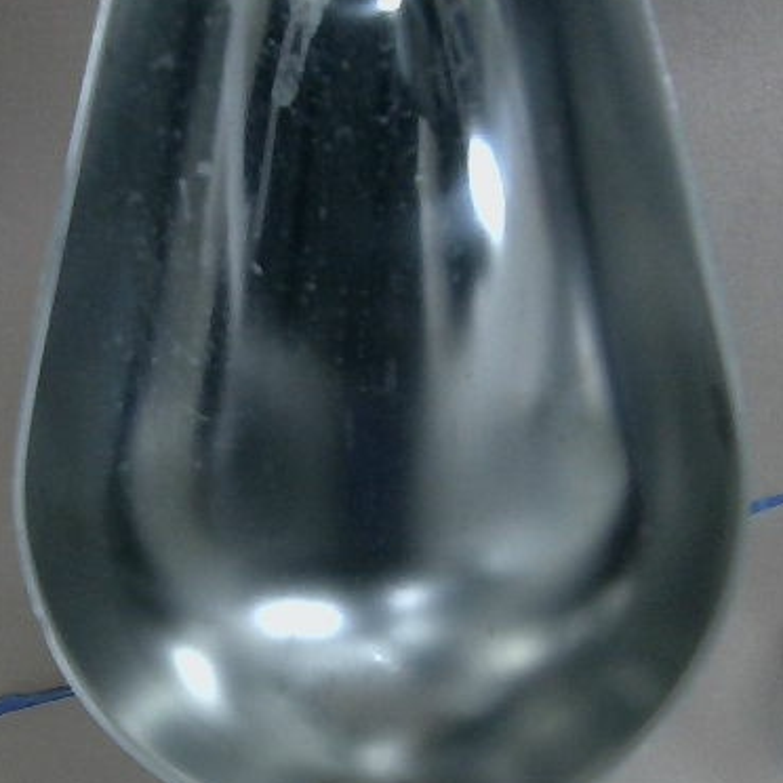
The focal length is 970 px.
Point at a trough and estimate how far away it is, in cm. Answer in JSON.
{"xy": [386, 390], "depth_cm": 13.4}
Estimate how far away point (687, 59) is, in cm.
35.0
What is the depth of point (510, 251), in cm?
14.1
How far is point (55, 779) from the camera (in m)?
0.436
